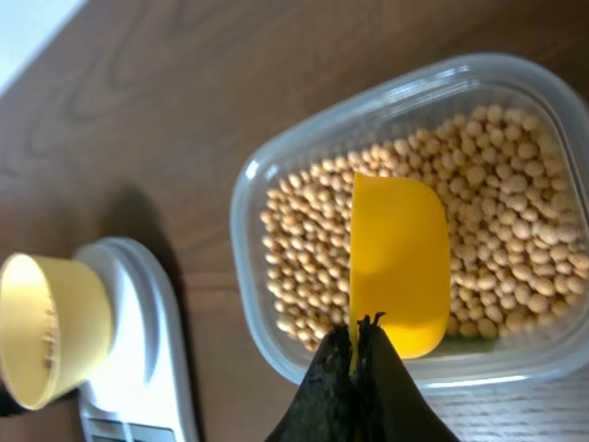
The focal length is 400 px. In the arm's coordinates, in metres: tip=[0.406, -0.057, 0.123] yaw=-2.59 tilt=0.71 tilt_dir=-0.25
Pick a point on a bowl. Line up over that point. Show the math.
Bowl: pixel (437, 92)
Where the gripper would land: (447, 312)
Error right in the image ~ 0.003 m
Error up in the image ~ 0.089 m
Image right, in the arm's axes = (cos(yaw), sin(yaw)) = (cos(-2.59), sin(-2.59)) = (-0.852, -0.524)
Image up, in the arm's axes = (-sin(yaw), cos(yaw)) = (0.524, -0.852)
Move = error right * image right + error up * image up = 0.003 * (-0.852, -0.524) + 0.089 * (0.524, -0.852) = (0.044, -0.077) m
New position = tip + move = (0.406, -0.057) + (0.044, -0.077) = (0.450, -0.134) m
Distance to move = sqrt(0.044**2 + (-0.077)**2) = 0.089 m
Lined up already (within 0.02 m)? 0.089 >= 0.02, so no
